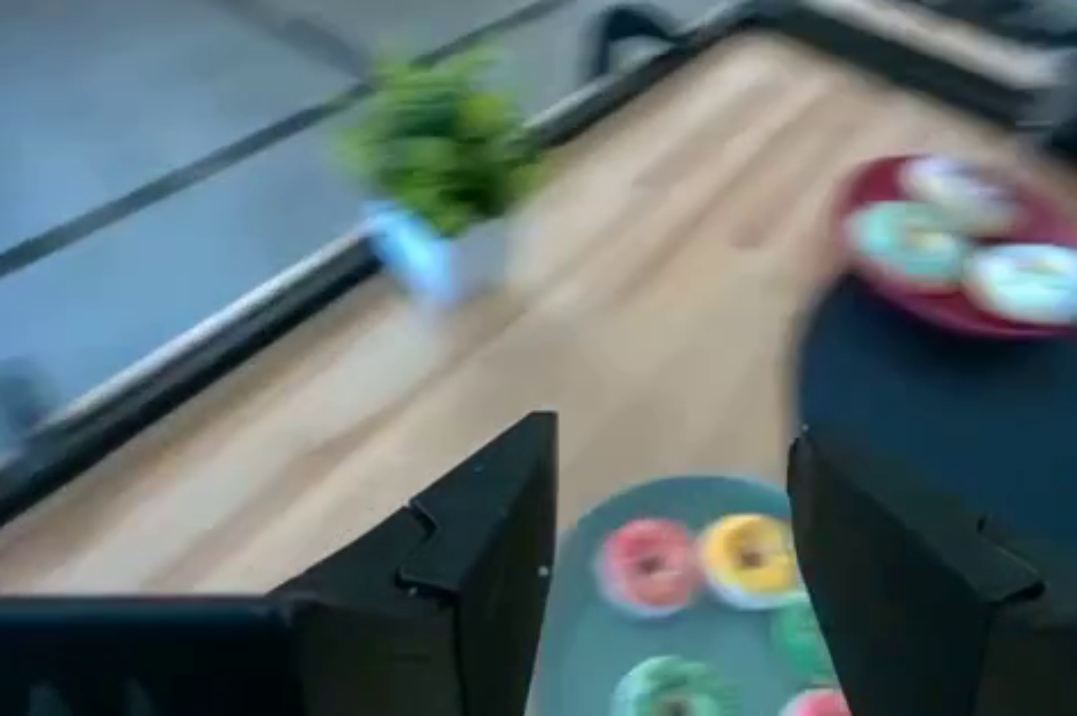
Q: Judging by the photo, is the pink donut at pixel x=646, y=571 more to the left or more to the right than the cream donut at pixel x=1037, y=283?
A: Left.
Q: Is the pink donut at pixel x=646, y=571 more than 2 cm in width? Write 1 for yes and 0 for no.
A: 1
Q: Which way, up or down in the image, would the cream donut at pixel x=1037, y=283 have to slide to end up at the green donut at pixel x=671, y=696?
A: Down.
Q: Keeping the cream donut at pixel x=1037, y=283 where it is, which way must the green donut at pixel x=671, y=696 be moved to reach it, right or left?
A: Right.
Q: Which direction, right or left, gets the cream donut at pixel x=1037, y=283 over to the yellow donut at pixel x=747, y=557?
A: Left.
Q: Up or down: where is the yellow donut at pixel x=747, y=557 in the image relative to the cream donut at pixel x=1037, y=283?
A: Down.
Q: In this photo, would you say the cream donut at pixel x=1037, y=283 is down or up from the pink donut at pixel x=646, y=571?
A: Up.
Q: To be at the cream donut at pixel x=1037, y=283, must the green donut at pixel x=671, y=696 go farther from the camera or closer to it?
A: Farther.
